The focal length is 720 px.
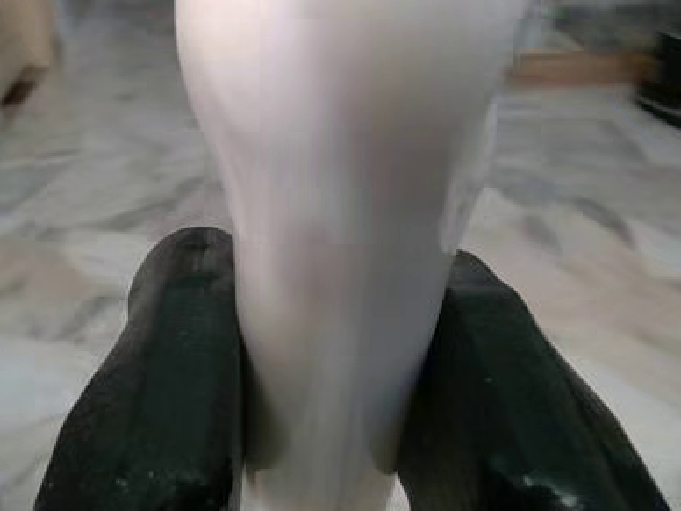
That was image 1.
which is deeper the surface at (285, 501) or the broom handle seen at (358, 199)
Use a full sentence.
As for the surface at (285, 501) and the broom handle seen at (358, 199), the farther away is the surface at (285, 501).
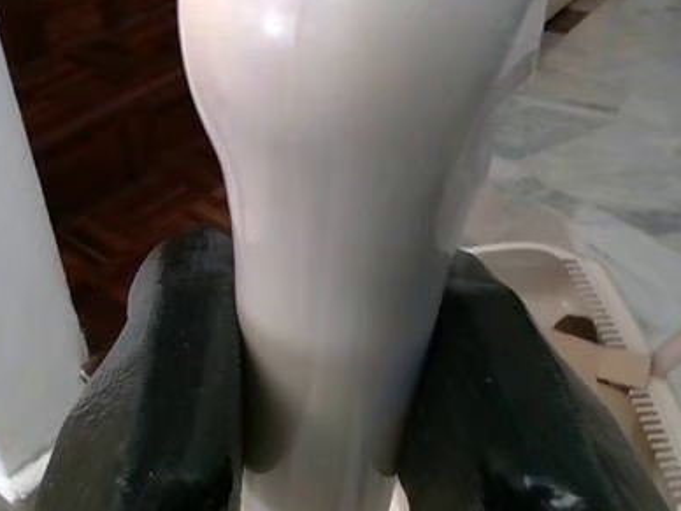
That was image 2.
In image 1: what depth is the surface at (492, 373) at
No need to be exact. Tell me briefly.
The depth at the surface at (492, 373) is 66 millimetres.
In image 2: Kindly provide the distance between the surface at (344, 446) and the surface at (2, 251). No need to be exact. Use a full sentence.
distance from the surface at (344, 446) to the surface at (2, 251) is roughly 721 millimetres
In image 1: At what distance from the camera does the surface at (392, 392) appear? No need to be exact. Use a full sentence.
The estimated depth of the surface at (392, 392) from the camera is 74 millimetres.
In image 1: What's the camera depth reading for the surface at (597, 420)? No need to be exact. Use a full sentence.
In camera coordinates, the surface at (597, 420) has a depth of 65 millimetres.
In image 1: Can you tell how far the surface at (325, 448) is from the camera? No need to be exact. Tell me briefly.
The surface at (325, 448) sits 78 millimetres from the camera.
